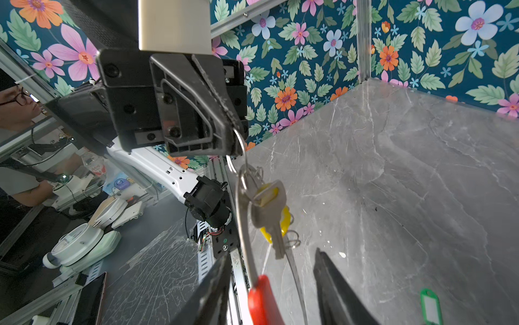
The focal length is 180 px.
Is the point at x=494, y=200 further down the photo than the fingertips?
No.
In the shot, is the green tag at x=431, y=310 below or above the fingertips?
Below.
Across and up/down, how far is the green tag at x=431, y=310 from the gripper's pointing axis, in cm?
Right: 24.4 cm, down: 23.4 cm.
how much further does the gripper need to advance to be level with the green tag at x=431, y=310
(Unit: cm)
Approximately 8.4 cm.
